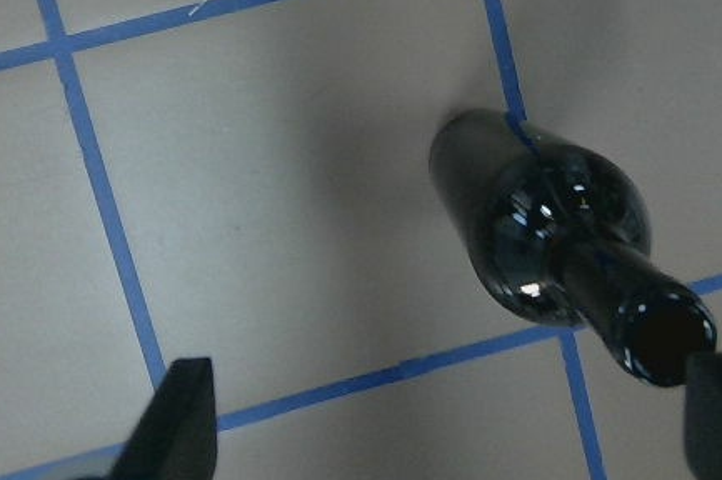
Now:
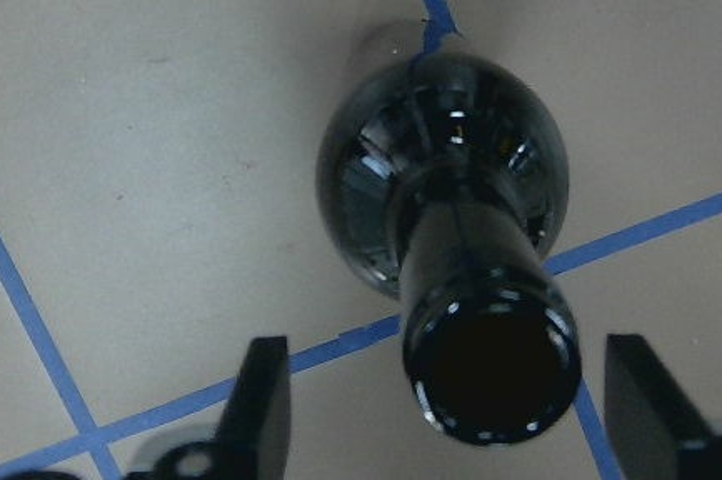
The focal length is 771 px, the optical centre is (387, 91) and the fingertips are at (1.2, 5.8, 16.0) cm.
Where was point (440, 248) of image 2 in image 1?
[608, 270]
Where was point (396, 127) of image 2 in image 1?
[535, 195]
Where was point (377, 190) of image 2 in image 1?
[520, 235]
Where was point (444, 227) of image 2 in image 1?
[604, 257]
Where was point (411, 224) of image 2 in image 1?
[562, 257]
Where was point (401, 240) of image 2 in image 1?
[554, 267]
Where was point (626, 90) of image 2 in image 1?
[651, 185]
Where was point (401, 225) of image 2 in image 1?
[552, 258]
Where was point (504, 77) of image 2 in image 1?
[606, 164]
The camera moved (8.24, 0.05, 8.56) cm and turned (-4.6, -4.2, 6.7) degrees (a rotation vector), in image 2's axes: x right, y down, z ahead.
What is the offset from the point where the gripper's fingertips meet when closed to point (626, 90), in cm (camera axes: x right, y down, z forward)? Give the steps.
Match in image 1: (651, 185)
Lens distortion: small
Without the rotation = (651, 185) rotated by (4.6, 4.2, -6.7) degrees = (720, 89)
Parallax in x = 720 - 626 = 94 px
Pixels from centre = 720 - 387 = 333 px
Depth = (focal length * move right - pixels from centre * move ahead) / parallax = (771 * 8.24 - 333 * 8.56) / 94 = (6353.04 - 2850.48) / 94 = 3502.56 / 94 = 37.3 cm
Right of the camera = (x - centre x) * depth / focal length = (626 - 387) * 37.3 / 771 = 11.6 cm
Down from the camera = (y - centre y) * depth / focal length = (90 - 91) * 37.3 / 771 = 0.0 cm
Offset = (right, down, depth) - fingertips = (11.6, 0.0, 37.3) - (1.2, 5.8, 16.0) = (10.4, -5.8, 21.3) cm
Is that point where the fingertips would close? no
